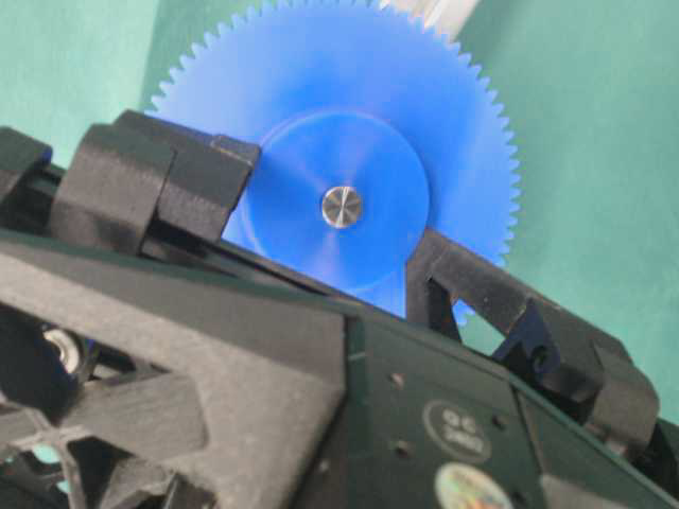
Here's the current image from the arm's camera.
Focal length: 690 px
Distance of the surface at (x=674, y=297) from camera < 60 cm? (yes/no)
Yes.
Not the pixel distance, the real one: how far is the surface at (x=503, y=49) from the surface at (x=674, y=297)?
Roughly 11.1 cm in a straight line.
How distant is the surface at (x=570, y=27) from the surface at (x=562, y=237)?
I get 7.3 cm.
How far is it from the surface at (x=44, y=105) over to the surface at (x=630, y=300)?
approx 22.7 cm
Please report the distance between the lens and the surface at (x=44, y=105).
Maybe 25.0 cm.
